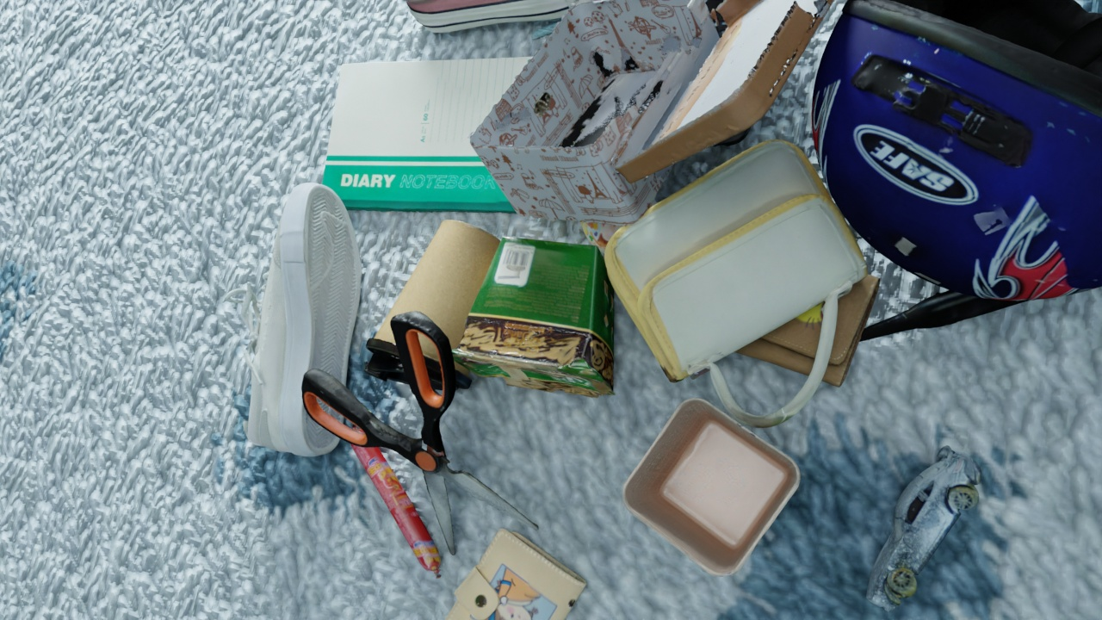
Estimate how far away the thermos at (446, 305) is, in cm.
66.7
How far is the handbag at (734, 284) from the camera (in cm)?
56.1
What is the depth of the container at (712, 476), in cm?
55.9
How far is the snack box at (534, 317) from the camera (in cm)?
62.2
